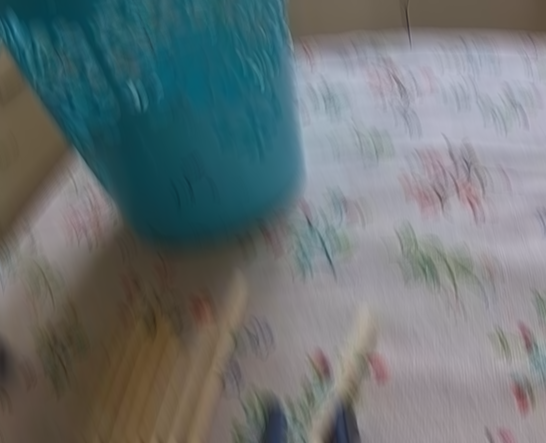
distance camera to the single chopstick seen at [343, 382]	0.126 metres
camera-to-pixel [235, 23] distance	0.146 metres
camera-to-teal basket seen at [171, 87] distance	0.147 metres
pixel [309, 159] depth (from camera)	0.235 metres
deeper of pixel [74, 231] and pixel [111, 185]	pixel [74, 231]
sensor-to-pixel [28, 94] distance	1.216 metres
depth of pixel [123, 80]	0.140 metres
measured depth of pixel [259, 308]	0.163 metres
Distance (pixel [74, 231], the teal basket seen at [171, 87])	0.137 metres
